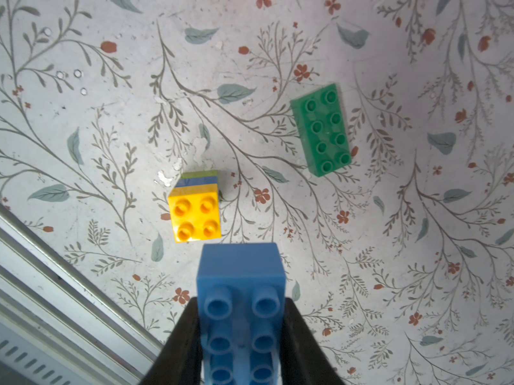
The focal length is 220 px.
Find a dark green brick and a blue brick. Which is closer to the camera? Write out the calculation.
Dark green brick: at (317, 111), depth ≈ 17.0 cm
Blue brick: at (242, 276), depth ≈ 7.2 cm
Depths: 7.2 < 17.0
Closer to the camera: blue brick
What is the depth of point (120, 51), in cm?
16.3
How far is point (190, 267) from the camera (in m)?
0.222
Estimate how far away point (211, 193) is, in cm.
14.1
